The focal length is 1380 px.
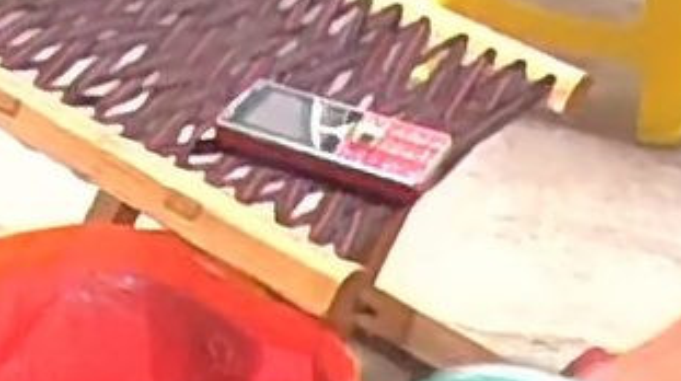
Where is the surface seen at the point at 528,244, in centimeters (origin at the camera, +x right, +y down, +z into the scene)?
(15.7, 4.4, 114.9)

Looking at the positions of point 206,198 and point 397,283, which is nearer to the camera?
point 206,198

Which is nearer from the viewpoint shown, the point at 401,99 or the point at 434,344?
the point at 401,99

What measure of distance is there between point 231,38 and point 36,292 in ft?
0.65

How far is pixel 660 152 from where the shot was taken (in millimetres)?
1274

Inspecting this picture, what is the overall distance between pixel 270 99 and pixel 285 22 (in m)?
0.10

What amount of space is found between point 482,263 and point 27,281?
1.458ft

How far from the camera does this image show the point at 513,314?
1.08 m

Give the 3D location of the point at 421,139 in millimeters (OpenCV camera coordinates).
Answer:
(45, -29, 764)

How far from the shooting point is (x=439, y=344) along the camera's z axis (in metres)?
1.01

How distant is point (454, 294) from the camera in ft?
3.54

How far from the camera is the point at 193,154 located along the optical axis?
2.526 ft

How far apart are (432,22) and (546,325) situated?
12.80 inches

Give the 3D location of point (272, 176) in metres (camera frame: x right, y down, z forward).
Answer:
(-0.037, -0.008, 0.754)

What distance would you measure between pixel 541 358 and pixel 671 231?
0.19m

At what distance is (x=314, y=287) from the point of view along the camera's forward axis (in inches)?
26.82

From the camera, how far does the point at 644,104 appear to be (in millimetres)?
1329

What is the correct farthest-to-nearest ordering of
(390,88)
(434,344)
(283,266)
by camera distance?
(434,344) → (390,88) → (283,266)

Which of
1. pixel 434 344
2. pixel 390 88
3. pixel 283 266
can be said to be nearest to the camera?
pixel 283 266

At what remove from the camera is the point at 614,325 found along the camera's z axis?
1097mm

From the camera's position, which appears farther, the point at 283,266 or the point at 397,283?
the point at 397,283

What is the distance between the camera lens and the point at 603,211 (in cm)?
119.5

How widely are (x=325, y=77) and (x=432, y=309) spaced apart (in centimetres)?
29.6
